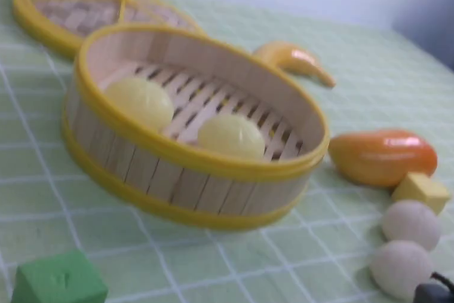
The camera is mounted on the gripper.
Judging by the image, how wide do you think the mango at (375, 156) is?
around 5.9 centimetres
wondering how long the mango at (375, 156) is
around 10.9 centimetres
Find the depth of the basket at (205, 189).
around 37.5 centimetres
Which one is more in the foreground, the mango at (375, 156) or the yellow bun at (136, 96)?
the yellow bun
